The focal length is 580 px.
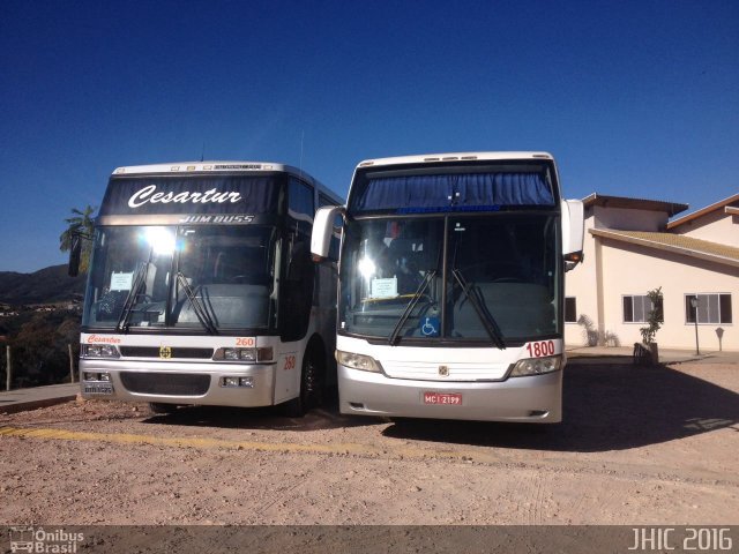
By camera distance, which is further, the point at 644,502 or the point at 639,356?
the point at 639,356

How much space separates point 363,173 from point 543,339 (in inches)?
122

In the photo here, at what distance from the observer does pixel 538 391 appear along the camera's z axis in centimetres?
609

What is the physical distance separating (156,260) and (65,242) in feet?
69.7

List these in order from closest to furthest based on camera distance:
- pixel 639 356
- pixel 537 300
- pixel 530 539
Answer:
pixel 530 539 → pixel 537 300 → pixel 639 356

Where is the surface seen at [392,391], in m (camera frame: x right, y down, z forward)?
(0.25, 1.27, 6.43)

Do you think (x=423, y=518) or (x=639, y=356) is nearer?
(x=423, y=518)

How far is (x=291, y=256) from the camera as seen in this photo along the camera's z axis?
740cm

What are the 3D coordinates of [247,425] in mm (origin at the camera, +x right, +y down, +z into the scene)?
(-1661, 2023, 7906)

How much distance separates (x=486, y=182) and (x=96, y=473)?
17.1 ft

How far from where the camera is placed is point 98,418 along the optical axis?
8359 millimetres

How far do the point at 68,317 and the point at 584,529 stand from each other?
27457mm

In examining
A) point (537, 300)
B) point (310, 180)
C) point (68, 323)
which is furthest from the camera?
point (68, 323)

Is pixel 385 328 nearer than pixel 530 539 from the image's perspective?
No

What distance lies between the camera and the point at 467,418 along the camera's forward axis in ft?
20.7

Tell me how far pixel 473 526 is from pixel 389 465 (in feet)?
5.56

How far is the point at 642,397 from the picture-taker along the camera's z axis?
1091 centimetres

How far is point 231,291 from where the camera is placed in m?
7.13

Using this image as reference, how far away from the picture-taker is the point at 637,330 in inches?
931

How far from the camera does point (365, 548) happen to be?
383 centimetres

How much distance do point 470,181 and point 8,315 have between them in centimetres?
2743

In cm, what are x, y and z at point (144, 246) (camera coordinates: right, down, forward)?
(-285, -39, 736)

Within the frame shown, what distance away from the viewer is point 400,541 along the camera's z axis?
12.9 feet
